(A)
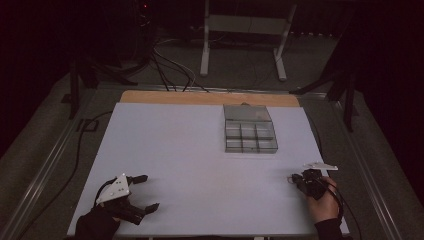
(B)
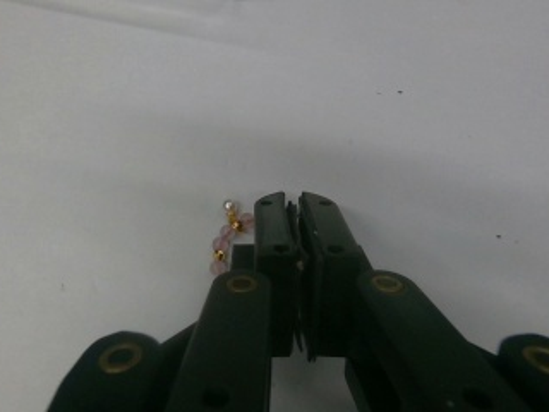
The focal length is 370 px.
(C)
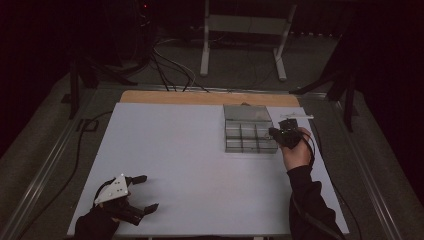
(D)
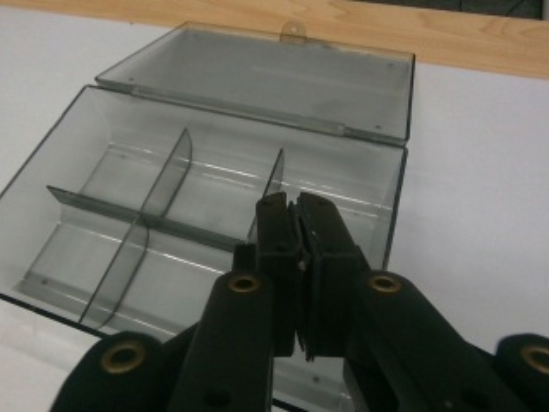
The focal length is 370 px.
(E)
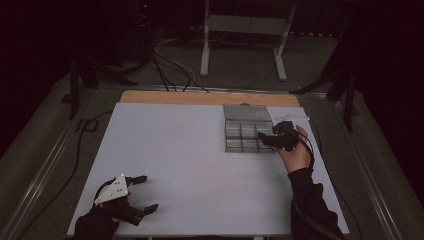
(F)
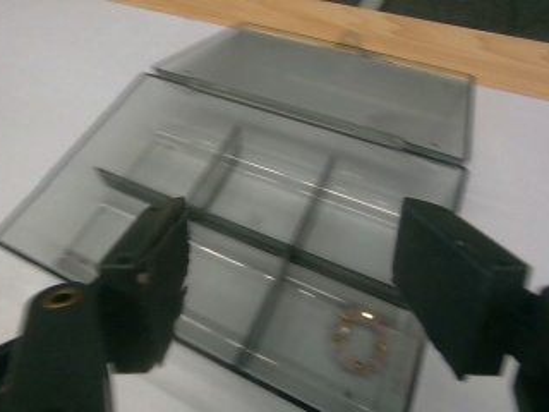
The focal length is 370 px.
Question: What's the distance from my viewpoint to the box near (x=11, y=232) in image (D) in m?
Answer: around 0.182 m

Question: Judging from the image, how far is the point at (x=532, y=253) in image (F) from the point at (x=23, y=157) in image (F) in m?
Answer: around 0.313 m

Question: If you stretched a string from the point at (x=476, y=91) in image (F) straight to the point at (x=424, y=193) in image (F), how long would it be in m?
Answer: around 0.111 m

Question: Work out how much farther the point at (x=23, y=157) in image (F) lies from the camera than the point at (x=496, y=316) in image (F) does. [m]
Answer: around 0.174 m

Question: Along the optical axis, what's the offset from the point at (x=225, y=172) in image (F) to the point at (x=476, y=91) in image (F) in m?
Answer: around 0.045 m

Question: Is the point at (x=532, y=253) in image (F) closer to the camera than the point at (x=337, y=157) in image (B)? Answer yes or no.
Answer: no

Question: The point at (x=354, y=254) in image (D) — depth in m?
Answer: around 0.079 m

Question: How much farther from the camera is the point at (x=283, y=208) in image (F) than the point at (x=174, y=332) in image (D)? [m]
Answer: 0.031 m

